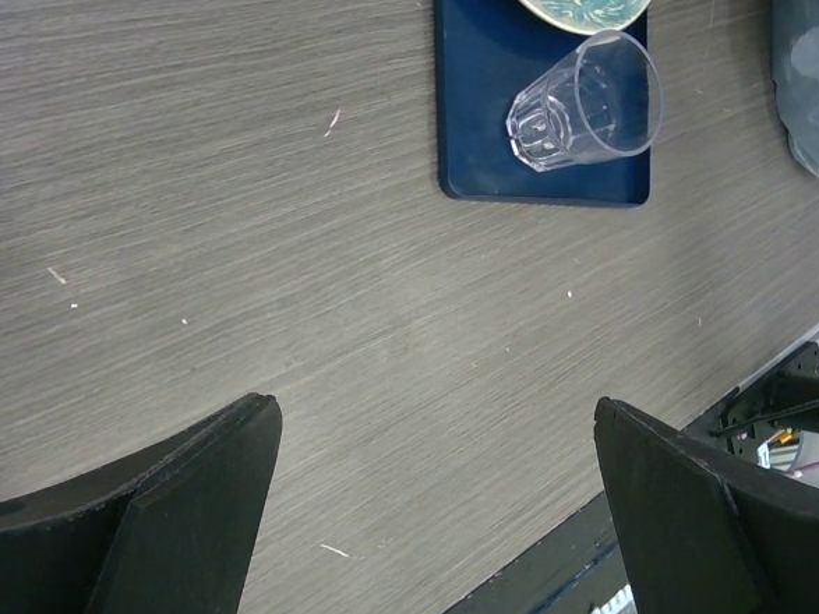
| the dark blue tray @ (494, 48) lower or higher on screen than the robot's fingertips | Higher |
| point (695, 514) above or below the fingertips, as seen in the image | Below |
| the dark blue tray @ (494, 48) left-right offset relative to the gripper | Right by 4.3 centimeters |
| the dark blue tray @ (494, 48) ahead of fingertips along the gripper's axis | 35.9 centimeters |
